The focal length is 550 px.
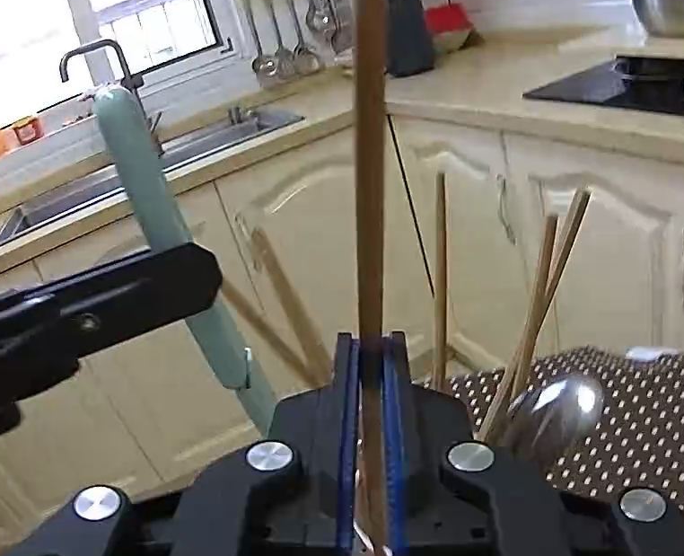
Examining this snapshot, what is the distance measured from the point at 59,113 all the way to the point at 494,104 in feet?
4.169

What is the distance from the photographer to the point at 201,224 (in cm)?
117.2

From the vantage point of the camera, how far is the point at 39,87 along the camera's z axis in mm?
1479

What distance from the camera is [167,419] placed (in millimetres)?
1265

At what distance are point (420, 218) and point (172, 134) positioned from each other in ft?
2.613

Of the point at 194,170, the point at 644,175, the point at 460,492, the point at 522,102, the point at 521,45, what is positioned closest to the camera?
the point at 460,492

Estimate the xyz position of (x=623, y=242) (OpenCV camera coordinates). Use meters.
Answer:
(0.428, -0.047, 0.770)

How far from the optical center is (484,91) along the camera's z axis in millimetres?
1028

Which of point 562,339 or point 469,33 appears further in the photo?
point 469,33

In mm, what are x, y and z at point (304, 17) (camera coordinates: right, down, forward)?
(-129, -842, 1667)

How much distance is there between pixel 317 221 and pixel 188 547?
122.5 cm

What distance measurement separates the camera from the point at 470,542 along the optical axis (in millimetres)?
72

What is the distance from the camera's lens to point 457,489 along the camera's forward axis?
82 millimetres

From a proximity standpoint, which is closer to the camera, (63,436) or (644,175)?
(644,175)

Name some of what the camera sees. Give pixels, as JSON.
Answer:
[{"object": "spoon", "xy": [556, 407]}, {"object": "brown chopstick", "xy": [369, 124]}]

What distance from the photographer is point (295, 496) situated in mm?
82

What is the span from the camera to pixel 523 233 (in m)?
1.013

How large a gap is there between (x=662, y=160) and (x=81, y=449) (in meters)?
1.324
